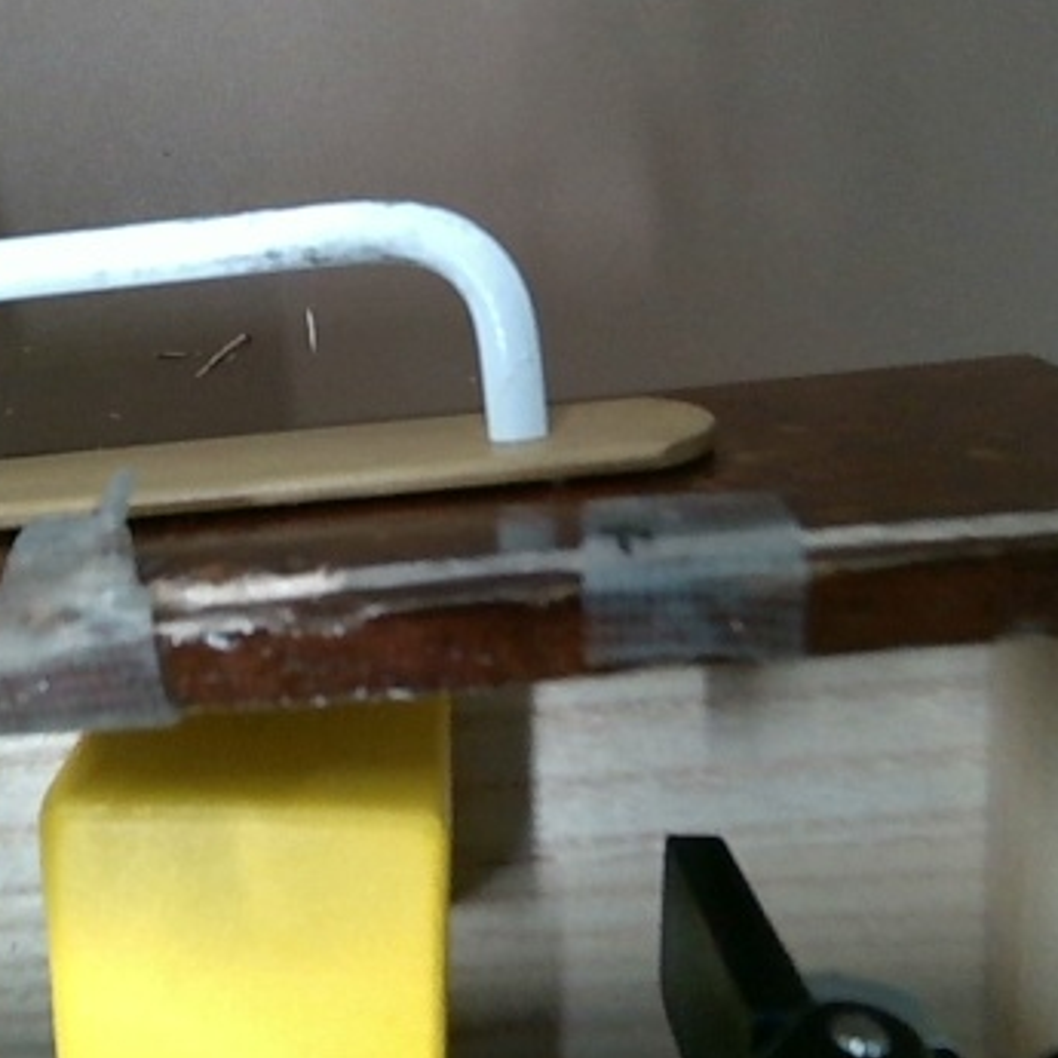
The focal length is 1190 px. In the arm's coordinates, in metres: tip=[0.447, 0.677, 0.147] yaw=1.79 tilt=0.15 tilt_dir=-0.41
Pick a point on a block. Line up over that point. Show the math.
Block: at (243, 863)
Where the gripper would land: (325, 862)
Offset right in the picture ≈ -0.007 m
Offset up in the picture ≈ 0.012 m
Picture right, in the arm's axes = (cos(yaw), sin(yaw)) = (cos(1.79), sin(1.79)) = (-0.217, 0.976)
Picture up, in the arm's axes = (-sin(yaw), cos(yaw)) = (-0.976, -0.217)
Move = offset right · picture right + offset up · picture up = -0.007 · (-0.217, 0.976) + 0.012 · (-0.976, -0.217) = (-0.010, -0.009) m
New position = tip + move = (0.447, 0.677) + (-0.010, -0.009) = (0.437, 0.668) m
Distance to move = √((-0.010)² + (-0.009)²) = 0.013 m
Lined up before the move (within 0.02 m)? 0.013 < 0.02, so yes
